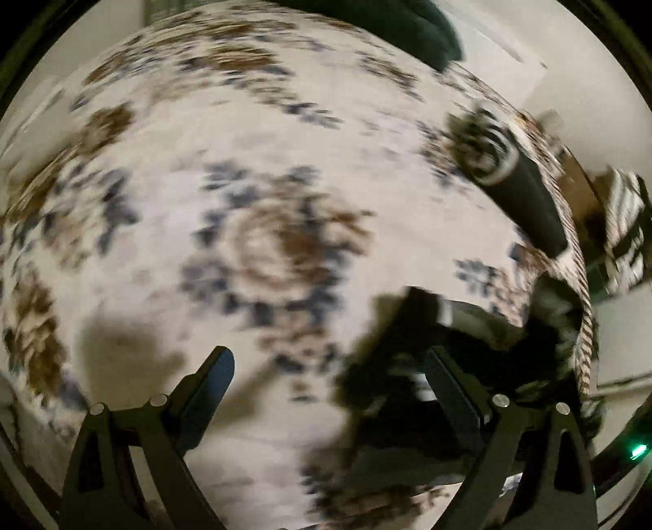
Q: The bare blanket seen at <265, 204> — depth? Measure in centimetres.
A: About 23.2 cm.
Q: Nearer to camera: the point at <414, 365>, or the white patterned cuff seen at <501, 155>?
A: The point at <414, 365>.
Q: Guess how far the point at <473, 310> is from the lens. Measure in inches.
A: About 8.9 in.
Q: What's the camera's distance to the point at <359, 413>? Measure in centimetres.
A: About 20.1 cm.
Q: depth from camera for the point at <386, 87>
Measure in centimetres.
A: About 39.3 cm.
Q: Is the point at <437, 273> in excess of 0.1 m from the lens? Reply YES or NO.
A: YES.
